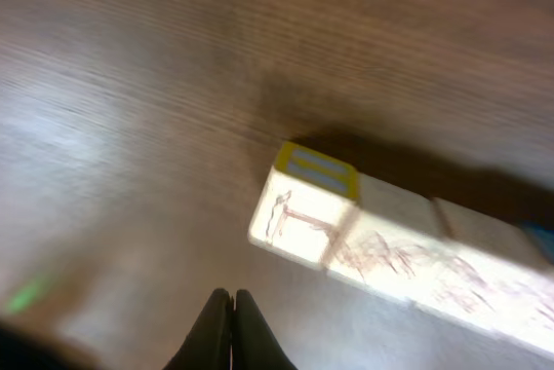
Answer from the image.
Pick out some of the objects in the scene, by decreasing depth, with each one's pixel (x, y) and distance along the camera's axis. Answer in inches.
- white wooden block: [393, 248], 4.2 in
- white wooden block: [308, 196], 4.2 in

